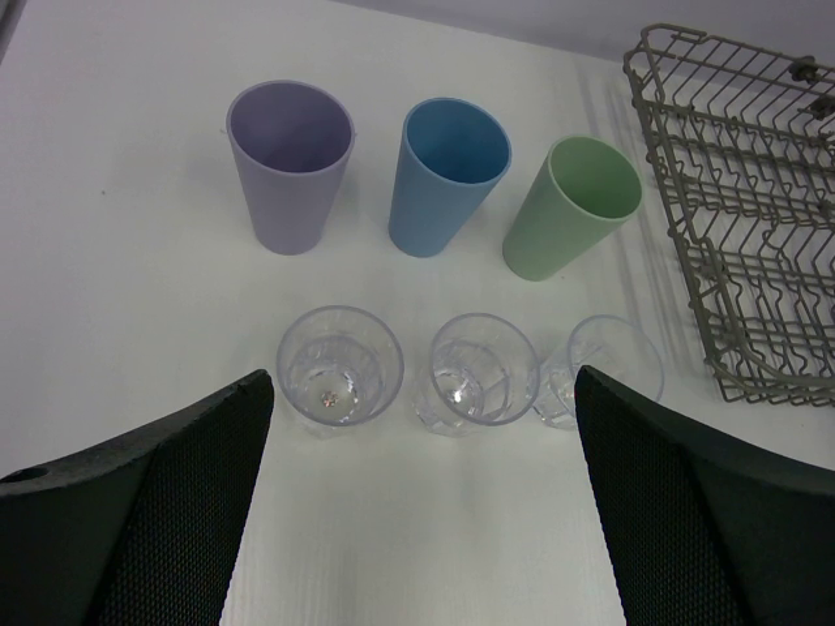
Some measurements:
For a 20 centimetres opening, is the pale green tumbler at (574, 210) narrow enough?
Yep.
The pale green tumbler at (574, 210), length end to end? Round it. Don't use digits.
Fourteen centimetres.
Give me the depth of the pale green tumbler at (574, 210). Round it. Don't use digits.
Thirty-nine centimetres.
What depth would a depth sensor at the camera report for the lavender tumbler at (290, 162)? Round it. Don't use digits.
Forty-three centimetres.
